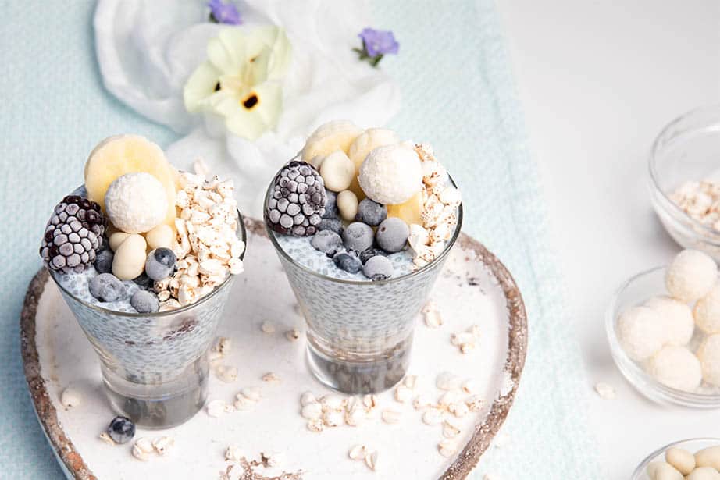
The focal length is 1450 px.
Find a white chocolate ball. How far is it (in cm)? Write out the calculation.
Location: (136, 202)
Endpoints: (105, 206), (167, 199)
Span in the image = √((167 - 105)² + (206 - 199)²) = 62 px
True span ≈ 2.4 cm
Distance = focal length · true span / span in the image = 1450 · 2.4 / 62 = 56.1 cm
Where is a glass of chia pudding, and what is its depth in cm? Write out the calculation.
Location: (147, 273)
Endpoints: (133, 135), (162, 425)
Span in the image = √((162 - 133)² + (425 - 135)²) = 291 px
True span ≈ 11.6 cm
Distance = focal length · true span / span in the image = 1450 · 11.6 / 291 = 57.8 cm
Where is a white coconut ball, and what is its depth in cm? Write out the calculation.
Location: (391, 174)
Endpoints: (364, 191), (418, 157)
Span in the image = √((418 - 364)² + (191 - 157)²) = 64 px
True span ≈ 2.6 cm
Distance = focal length · true span / span in the image = 1450 · 2.6 / 64 = 58.9 cm
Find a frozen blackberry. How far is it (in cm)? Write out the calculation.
Location: (73, 235)
Endpoints: (58, 270), (87, 200)
Span in the image = √((87 - 58)² + (270 - 200)²) = 76 px
True span ≈ 3.0 cm
Distance = focal length · true span / span in the image = 1450 · 3.0 / 76 = 57.2 cm
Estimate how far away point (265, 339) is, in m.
0.677
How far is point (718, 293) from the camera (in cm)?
69.9
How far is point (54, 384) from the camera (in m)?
0.642
